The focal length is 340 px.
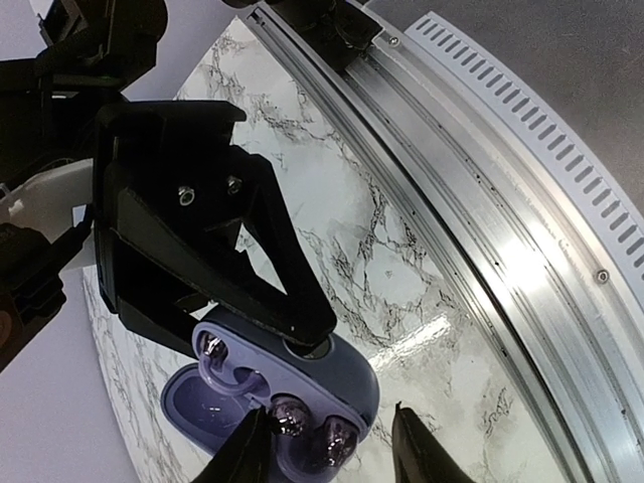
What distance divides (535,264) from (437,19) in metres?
0.241

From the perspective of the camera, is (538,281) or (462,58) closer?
(538,281)

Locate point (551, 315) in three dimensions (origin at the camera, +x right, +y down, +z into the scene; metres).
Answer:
(0.157, 0.047, 0.200)

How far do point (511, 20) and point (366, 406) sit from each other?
1.053 ft

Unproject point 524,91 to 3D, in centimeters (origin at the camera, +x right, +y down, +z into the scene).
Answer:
(15.7, -12.6, 22.1)

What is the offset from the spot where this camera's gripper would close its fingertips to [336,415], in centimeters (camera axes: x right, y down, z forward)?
(0.1, -0.6, -0.4)

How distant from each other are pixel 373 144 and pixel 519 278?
0.545ft

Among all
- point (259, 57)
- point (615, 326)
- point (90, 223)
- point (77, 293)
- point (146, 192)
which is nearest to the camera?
point (146, 192)

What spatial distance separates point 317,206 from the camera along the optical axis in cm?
31.6

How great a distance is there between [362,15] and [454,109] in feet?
0.509

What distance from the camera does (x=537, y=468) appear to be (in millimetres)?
185

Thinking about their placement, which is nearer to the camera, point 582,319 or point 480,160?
point 582,319

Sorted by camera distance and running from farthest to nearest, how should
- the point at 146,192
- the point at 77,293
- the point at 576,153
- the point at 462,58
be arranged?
the point at 77,293, the point at 462,58, the point at 576,153, the point at 146,192

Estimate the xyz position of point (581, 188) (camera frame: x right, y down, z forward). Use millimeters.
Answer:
(182, -43, 196)

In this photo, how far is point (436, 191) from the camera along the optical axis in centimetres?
25.7

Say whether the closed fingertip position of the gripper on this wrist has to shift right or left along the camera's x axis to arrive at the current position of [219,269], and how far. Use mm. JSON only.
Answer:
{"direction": "left", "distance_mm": 32}

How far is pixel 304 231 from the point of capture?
32.1 cm

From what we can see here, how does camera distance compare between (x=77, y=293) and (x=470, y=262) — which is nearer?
(x=470, y=262)

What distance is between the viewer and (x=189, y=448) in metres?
0.408

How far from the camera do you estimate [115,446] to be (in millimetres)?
532

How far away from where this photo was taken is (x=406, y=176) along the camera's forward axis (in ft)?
0.892

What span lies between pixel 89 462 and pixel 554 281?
797mm

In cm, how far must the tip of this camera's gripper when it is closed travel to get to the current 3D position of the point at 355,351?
2.6

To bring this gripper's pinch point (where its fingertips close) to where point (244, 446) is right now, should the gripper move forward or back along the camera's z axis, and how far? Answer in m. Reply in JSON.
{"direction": "back", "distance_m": 0.023}

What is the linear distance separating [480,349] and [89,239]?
0.821ft

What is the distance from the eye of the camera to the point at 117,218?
0.096 m

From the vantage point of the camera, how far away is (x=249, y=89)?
0.392m
